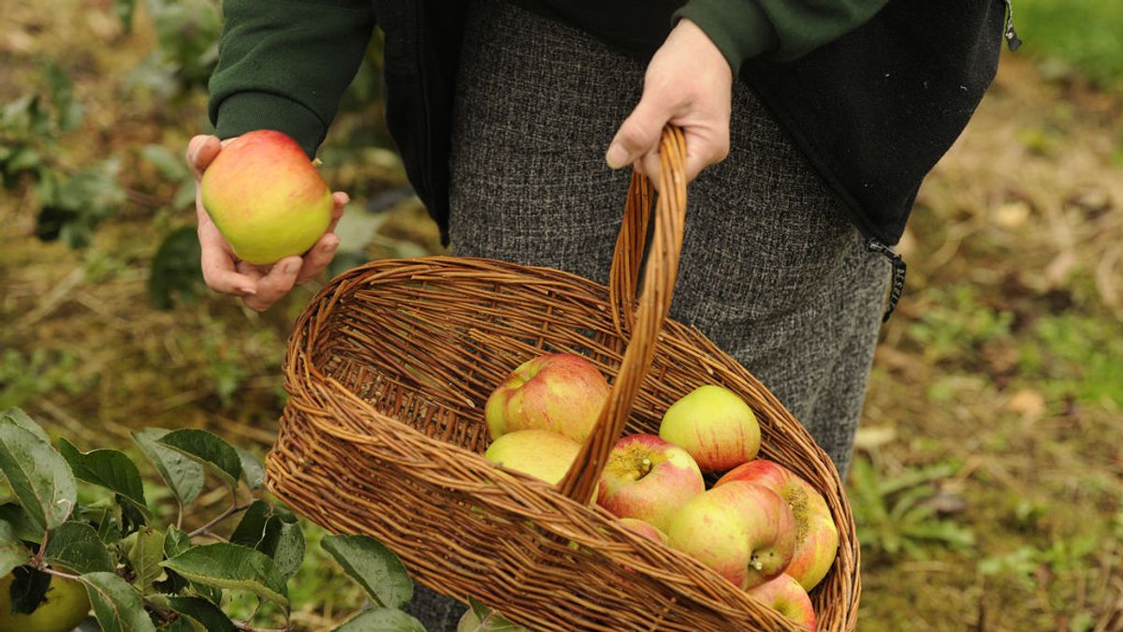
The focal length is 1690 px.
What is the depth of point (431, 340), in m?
1.308
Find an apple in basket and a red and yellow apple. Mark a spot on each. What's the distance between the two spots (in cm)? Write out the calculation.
Apple in basket: pixel (805, 518), depth ≈ 115.1 cm
Red and yellow apple: pixel (266, 197), depth ≈ 115.8 cm
Difference across the image ≈ 42.8 cm
Depth difference = 115.8 - 115.1 = 0.7 cm
Total distance = √(difference across the image² + depth difference²) = √(42.8² + 0.7²) = 42.8 cm
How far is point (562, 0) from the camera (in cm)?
124.7
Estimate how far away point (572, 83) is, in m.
1.306
